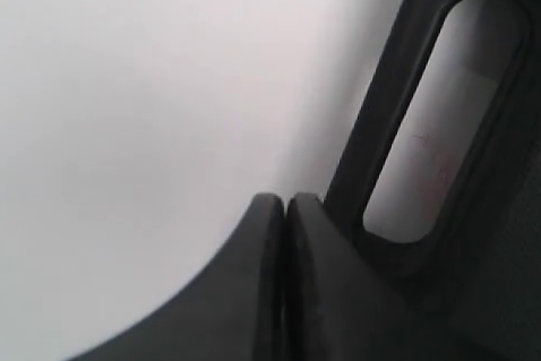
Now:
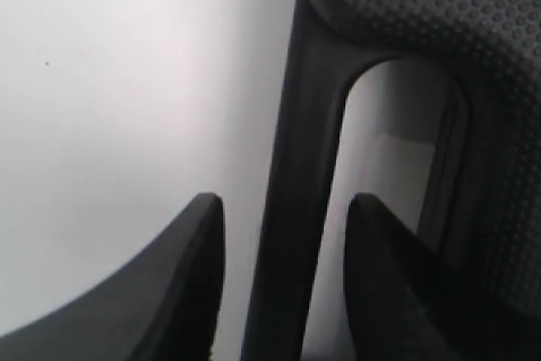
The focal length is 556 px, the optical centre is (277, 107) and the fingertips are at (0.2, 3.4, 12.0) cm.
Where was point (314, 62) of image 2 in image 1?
out of view
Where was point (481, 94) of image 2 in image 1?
out of view
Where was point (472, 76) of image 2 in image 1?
[537, 7]
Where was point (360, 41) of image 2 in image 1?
out of view
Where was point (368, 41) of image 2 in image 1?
out of view
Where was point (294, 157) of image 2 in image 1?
[398, 53]
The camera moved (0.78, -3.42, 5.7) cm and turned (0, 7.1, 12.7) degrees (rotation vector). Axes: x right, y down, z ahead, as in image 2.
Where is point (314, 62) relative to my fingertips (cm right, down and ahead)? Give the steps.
Same point in image 1: out of view, so can't triangulate
Depth by eye ≈ 11.6 cm
Right of the camera = (x − centre x) × depth / focal length = (314 − 277) × 11.6 / 556 = 0.8 cm
Down from the camera = (y − centre y) × depth / focal length = (62 − 107) × 11.6 / 556 = -0.9 cm
From the fingertips = (right, down, depth) − fingertips = (0.8, -0.9, 11.6) − (0.2, 3.4, 12.0) = (0.6, -4.3, -0.4) cm
Between the fingers? no
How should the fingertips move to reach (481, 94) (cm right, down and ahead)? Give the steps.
Same point in image 1: out of view, so can't triangulate
Depth by eye ≈ 10.5 cm
Right of the camera = (x − centre x) × depth / focal length = (481 − 277) × 10.5 / 556 = 3.9 cm
Down from the camera = (y − centre y) × depth / focal length = (94 − 107) × 10.5 / 556 = -0.2 cm
From the fingertips = (right, down, depth) − fingertips = (3.9, -0.2, 10.5) − (0.2, 3.4, 12.0) = (3.7, -3.6, -1.5) cm
Between the fingers? no
